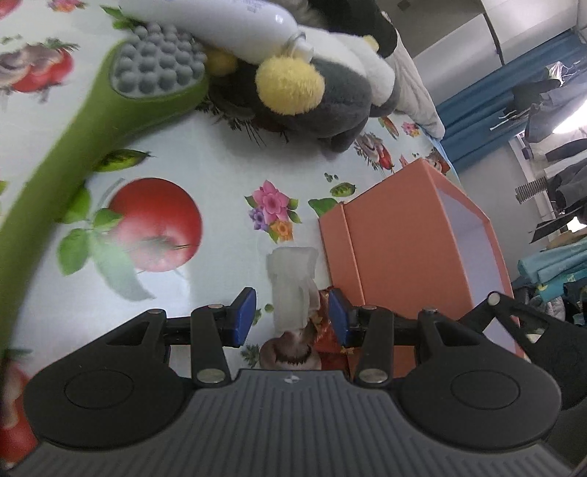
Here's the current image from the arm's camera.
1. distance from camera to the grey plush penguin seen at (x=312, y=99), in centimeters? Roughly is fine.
20 cm
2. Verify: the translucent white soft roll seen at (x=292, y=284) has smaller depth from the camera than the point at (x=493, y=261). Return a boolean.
true
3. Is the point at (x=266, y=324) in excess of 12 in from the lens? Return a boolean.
false
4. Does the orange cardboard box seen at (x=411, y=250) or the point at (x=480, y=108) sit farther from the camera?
the point at (x=480, y=108)
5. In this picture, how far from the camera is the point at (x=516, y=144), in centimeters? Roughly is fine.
165 cm
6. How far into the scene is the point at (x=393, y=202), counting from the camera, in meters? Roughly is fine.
0.22 m
